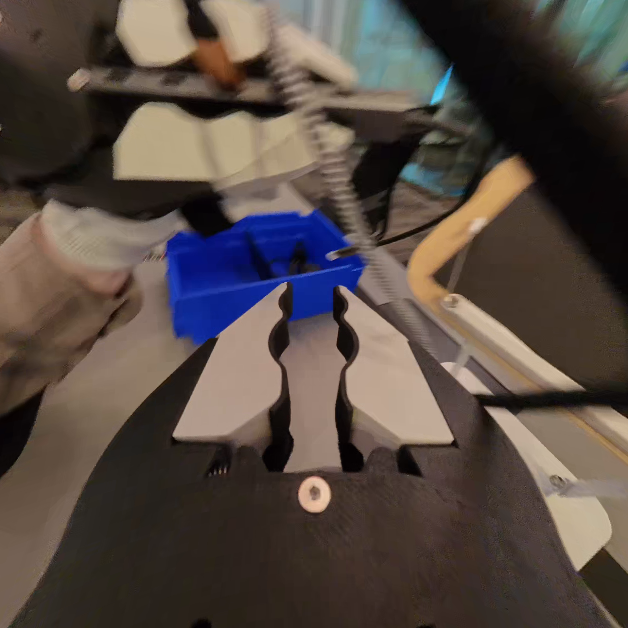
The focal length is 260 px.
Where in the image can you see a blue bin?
(237, 282)

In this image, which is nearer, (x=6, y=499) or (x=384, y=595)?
(x=384, y=595)

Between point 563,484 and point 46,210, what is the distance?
492 millimetres

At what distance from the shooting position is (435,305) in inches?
10.03

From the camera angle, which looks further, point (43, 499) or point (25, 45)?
point (43, 499)

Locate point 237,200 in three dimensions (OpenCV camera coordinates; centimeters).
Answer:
(-3.6, -5.4, 12.4)

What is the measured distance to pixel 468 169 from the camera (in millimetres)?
3800

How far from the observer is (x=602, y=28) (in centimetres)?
344.6

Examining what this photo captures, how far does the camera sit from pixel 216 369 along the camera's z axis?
81 mm

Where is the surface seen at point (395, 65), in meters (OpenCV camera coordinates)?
(1.320, -4.040, 4.279)

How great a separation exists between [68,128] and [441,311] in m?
0.270

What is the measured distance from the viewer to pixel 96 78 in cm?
9.8

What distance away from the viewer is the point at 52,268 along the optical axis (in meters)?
0.178

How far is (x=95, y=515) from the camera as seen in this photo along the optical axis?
5.0 centimetres

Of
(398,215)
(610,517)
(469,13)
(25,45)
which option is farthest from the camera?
(398,215)

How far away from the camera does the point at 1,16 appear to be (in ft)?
0.326

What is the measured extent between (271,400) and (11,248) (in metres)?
0.223

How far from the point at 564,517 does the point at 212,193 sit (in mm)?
424
